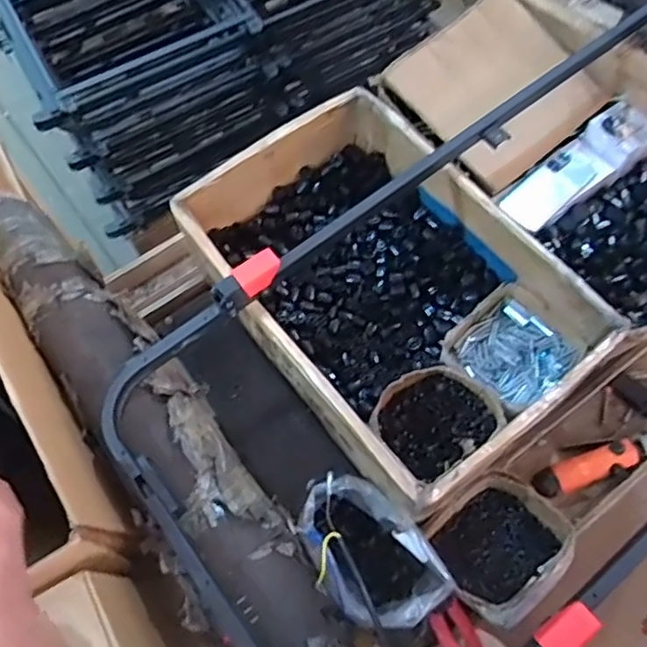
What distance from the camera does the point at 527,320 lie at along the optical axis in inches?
34.71

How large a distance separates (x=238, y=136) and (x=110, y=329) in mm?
1199

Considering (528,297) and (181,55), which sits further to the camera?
(181,55)

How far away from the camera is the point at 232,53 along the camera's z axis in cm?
146.9

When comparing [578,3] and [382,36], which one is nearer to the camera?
[578,3]

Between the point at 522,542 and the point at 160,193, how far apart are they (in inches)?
51.68

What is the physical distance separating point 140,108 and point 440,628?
4.226 feet

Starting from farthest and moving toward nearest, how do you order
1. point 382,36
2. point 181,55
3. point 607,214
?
1. point 382,36
2. point 181,55
3. point 607,214

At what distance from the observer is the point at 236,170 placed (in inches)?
34.93

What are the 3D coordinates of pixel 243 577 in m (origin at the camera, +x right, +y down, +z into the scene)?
(-0.082, 0.259, 0.626)

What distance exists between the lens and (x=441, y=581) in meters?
0.727

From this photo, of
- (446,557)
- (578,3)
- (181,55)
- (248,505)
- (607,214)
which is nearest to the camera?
(248,505)

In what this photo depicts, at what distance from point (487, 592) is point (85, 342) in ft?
1.915

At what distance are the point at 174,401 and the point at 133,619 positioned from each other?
225mm

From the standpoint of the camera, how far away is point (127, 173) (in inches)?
63.54

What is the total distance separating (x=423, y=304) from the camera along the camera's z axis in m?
0.918

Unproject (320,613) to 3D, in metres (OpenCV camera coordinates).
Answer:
(-0.003, 0.316, 0.668)

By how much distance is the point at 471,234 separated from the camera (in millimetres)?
909

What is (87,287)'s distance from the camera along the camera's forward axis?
0.787m

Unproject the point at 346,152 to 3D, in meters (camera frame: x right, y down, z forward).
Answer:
(0.038, -0.276, 0.993)

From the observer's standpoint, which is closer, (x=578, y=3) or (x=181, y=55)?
(x=578, y=3)

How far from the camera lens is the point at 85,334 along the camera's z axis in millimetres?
744

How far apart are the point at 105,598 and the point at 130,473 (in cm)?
11.9
